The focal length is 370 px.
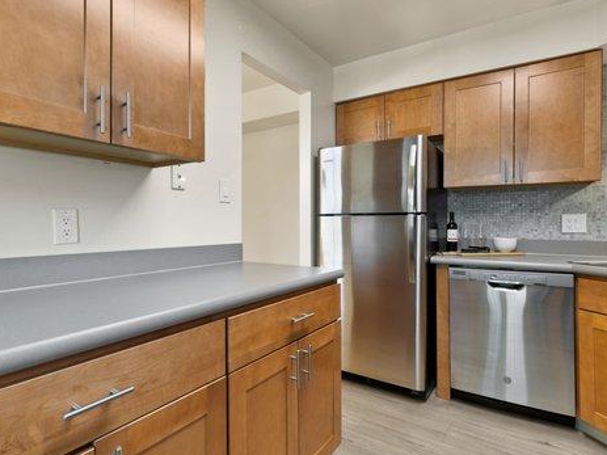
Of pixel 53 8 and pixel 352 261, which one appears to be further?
pixel 352 261

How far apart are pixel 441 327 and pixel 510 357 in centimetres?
39

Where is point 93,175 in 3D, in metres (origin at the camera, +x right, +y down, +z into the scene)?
(-0.79, -0.20, 1.32)

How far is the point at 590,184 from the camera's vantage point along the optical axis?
2484 mm

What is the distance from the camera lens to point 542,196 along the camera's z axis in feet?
8.59

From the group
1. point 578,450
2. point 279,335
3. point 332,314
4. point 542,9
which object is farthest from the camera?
point 542,9

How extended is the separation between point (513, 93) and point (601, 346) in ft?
4.95

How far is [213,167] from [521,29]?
2088 mm

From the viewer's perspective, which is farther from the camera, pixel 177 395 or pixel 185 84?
pixel 185 84

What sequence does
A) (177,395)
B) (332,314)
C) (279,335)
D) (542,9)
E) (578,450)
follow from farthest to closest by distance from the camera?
(542,9) → (578,450) → (332,314) → (279,335) → (177,395)

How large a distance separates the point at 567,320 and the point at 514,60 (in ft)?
5.11

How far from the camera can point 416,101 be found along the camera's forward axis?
2732 millimetres

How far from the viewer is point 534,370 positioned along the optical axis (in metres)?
2.17

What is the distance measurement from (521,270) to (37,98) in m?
2.35

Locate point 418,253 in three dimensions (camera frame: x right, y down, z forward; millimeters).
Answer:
(700, 160, 2350)

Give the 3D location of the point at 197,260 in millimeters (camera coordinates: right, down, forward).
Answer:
(-508, 155, 1722)

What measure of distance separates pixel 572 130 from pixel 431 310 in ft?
4.40

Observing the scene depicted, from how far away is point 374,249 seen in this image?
8.19ft

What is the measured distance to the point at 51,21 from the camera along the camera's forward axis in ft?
2.96

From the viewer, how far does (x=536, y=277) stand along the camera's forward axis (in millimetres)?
2138

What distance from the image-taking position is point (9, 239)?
3.53ft

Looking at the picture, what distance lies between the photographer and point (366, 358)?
2568mm

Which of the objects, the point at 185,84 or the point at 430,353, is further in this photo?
the point at 430,353
